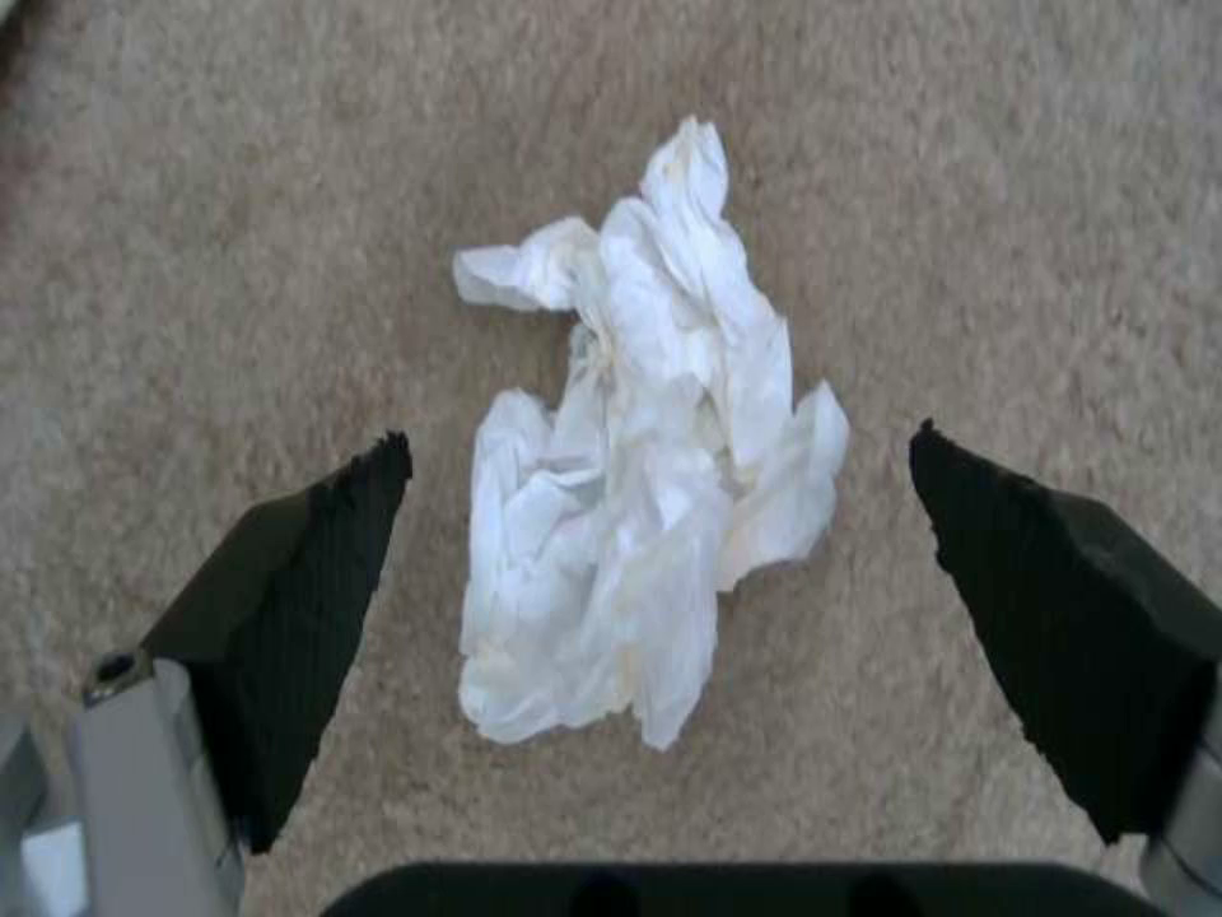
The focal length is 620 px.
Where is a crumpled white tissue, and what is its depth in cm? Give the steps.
Position in the image: (637, 508)
Edge pixels: (477, 436), (850, 431)
Size in pixels = √((850 − 477)² + (436 − 431)²) = 373 px
True size ≈ 7.4 cm
Depth = focal length × true size / size in pixels = 620 × 7.4 / 373 = 12.3 cm
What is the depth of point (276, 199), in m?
0.14
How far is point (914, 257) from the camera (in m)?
0.14
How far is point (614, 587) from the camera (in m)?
0.11
